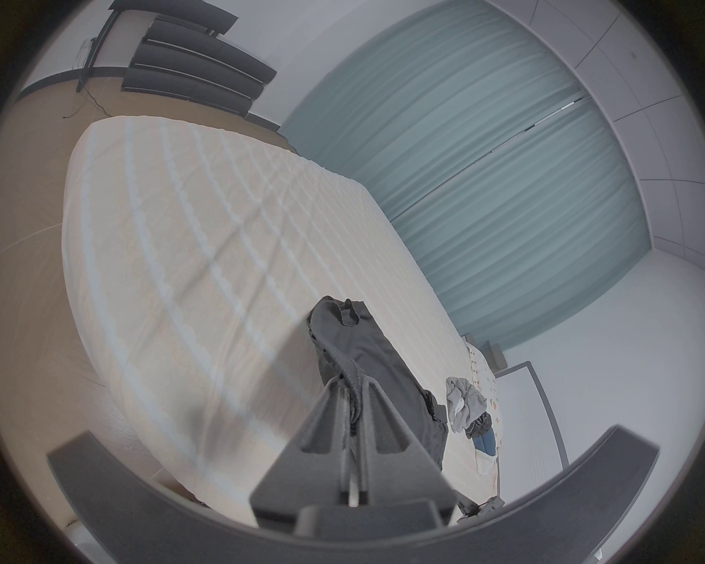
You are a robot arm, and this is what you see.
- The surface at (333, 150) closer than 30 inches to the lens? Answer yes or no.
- no
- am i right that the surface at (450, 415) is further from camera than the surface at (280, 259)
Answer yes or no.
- yes
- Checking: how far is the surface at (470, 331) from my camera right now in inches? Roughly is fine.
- The surface at (470, 331) sits about 66 inches away.
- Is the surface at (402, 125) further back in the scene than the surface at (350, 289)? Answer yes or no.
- yes
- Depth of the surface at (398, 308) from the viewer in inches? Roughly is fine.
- Estimated at 25 inches.
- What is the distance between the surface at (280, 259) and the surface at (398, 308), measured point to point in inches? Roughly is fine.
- 17 inches or so.
